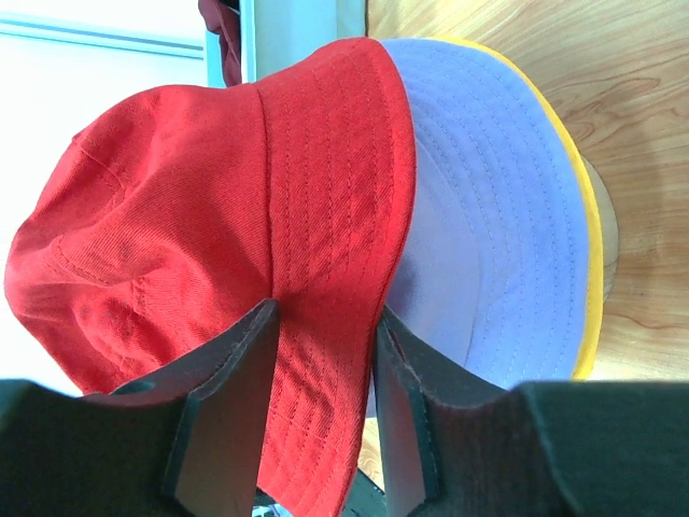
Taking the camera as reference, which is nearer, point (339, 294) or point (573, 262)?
point (339, 294)

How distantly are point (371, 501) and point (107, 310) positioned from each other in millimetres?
478

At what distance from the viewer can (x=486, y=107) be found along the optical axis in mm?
174

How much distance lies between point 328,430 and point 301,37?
394mm

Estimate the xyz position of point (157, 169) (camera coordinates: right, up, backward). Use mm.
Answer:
(-64, 30, -145)

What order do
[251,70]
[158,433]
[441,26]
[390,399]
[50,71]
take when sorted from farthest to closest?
[50,71] → [251,70] → [441,26] → [390,399] → [158,433]

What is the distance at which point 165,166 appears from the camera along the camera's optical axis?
0.144 metres

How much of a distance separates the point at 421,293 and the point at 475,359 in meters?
0.041

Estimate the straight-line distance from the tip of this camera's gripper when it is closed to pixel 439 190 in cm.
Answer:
6.6

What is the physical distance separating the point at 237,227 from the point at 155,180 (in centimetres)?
3.2

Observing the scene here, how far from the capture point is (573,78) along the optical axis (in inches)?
10.00

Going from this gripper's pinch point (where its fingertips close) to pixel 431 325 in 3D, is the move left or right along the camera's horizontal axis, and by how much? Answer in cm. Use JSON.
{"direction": "right", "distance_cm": 4.2}

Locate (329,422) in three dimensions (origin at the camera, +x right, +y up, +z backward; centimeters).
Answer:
(-0.4, -5.7, -14.3)

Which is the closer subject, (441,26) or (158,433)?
(158,433)

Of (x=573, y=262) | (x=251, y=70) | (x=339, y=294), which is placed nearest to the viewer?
(x=339, y=294)

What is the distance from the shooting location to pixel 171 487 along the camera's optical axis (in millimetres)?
61

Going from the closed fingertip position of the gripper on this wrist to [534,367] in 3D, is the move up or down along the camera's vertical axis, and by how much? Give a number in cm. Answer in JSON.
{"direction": "down", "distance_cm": 2.7}

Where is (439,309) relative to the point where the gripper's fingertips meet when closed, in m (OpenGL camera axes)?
(0.045, -0.001, -0.013)

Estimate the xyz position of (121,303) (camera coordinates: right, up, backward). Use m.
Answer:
(-0.089, -0.019, -0.168)

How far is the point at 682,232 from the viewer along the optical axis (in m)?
0.209

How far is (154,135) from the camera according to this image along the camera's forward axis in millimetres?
166

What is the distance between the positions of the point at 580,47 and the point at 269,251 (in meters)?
0.234

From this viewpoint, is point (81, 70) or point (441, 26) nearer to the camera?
point (441, 26)

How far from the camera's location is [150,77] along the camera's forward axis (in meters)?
0.854

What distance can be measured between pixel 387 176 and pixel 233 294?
6.5cm

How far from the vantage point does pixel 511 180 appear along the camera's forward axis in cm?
16.7

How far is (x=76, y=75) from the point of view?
798mm
